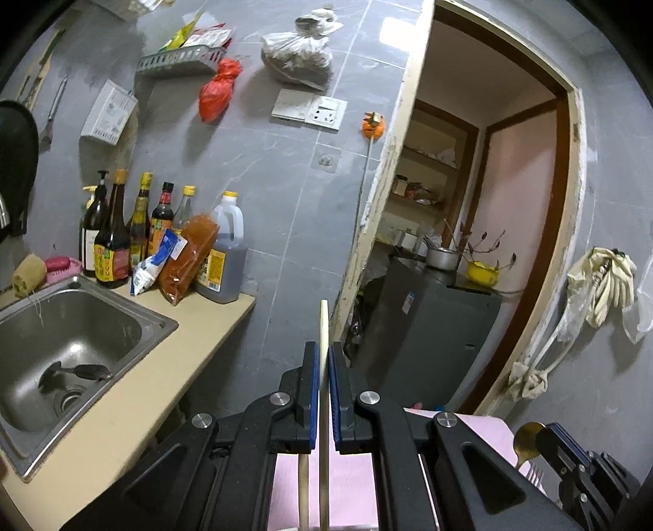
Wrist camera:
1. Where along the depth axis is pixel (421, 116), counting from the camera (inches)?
About 62 in from the camera.
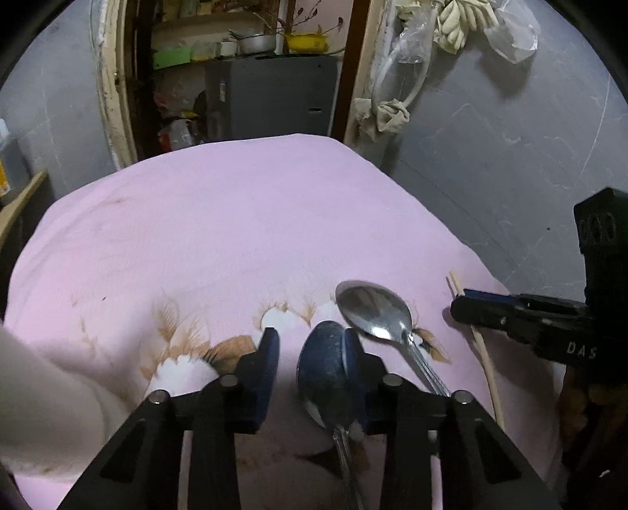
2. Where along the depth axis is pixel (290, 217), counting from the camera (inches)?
About 8 in from the camera.
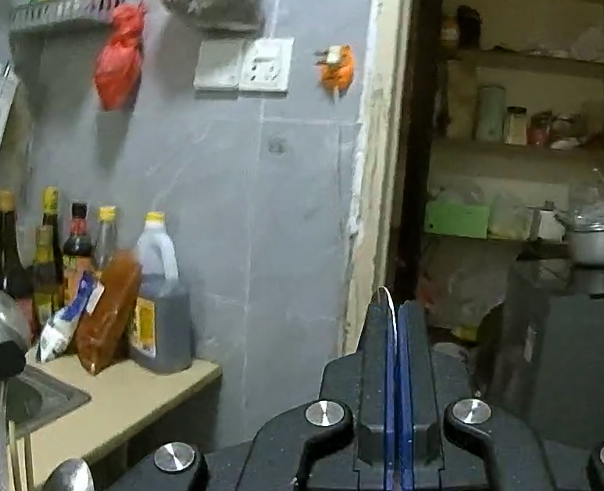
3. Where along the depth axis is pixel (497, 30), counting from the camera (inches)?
About 71 in from the camera.
